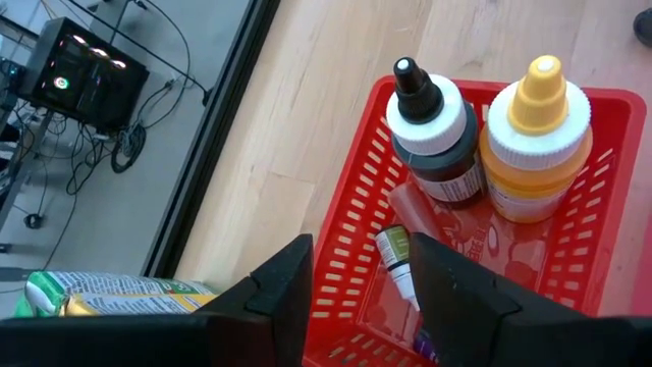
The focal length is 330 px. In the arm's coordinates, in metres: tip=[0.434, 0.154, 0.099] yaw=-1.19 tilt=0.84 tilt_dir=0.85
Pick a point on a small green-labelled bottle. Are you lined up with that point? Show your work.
Small green-labelled bottle: pixel (396, 259)
Going straight down, the gripper lands at: (422, 275)
Offset right in the image: about -0.009 m
Offset up in the image: about 0.007 m
Image right, in the arm's axes = (cos(yaw), sin(yaw)) = (cos(-1.19), sin(-1.19)) = (0.372, -0.928)
Image up, in the arm's axes = (-sin(yaw), cos(yaw)) = (0.928, 0.372)
Move = offset right * image right + offset up * image up = -0.009 * (0.372, -0.928) + 0.007 * (0.928, 0.372) = (0.003, 0.011) m
Goal = tip + move = (0.434, 0.154) + (0.003, 0.011) = (0.437, 0.165) m
Length of the move = sqrt(0.003^2 + 0.011^2) = 0.011 m
Lined up (within 0.02 m)? 0.011 < 0.02, so yes
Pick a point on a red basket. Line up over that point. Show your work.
Red basket: pixel (596, 218)
Going straight down, the gripper lands at: (422, 275)
Offset right in the image: about 0.077 m
Offset up in the image: about 0.012 m
Image right, in the arm's axes = (cos(yaw), sin(yaw)) = (cos(-1.19), sin(-1.19)) = (0.372, -0.928)
Image up, in the arm's axes = (-sin(yaw), cos(yaw)) = (0.928, 0.372)
Move = offset right * image right + offset up * image up = 0.077 * (0.372, -0.928) + 0.012 * (0.928, 0.372) = (0.040, -0.067) m
Goal = tip + move = (0.434, 0.154) + (0.040, -0.067) = (0.474, 0.087) m
Length of the move = sqrt(0.040^2 + (-0.067)^2) = 0.078 m
Lined up to begin with (within 0.02 m)? 0.078 >= 0.02, so no
